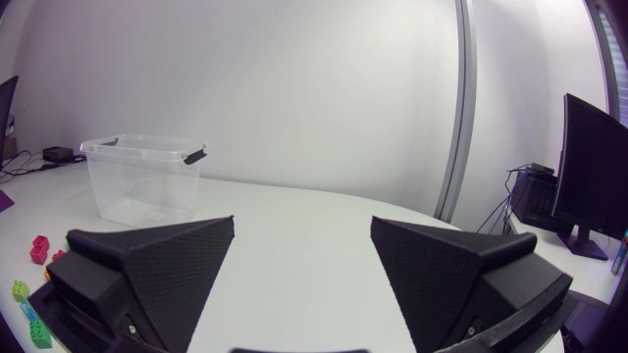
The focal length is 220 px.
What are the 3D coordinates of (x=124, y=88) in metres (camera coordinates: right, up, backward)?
(-0.770, 0.326, -0.675)

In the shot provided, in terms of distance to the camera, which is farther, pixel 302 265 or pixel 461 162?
pixel 461 162

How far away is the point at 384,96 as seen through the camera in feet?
2.53

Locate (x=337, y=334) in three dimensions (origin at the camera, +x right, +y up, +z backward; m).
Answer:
(0.041, -0.217, -0.223)

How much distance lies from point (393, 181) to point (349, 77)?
44.2 centimetres

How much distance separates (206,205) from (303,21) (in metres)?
0.69

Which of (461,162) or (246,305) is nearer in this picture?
(246,305)

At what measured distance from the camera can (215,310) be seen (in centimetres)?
23.4

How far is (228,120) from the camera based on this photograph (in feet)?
2.46

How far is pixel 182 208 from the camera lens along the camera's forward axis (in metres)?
0.41

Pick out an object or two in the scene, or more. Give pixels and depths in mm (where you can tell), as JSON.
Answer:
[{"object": "red brick", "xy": [40, 248]}, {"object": "container", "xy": [142, 176], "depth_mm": 331}]

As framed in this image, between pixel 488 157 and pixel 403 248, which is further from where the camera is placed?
pixel 488 157

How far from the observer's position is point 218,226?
83 mm

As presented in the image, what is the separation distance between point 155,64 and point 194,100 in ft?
0.83

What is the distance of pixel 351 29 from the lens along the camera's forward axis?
70.4cm

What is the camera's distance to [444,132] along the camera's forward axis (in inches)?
32.39

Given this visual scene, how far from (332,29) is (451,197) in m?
0.71

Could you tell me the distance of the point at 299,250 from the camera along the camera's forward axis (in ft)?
1.37
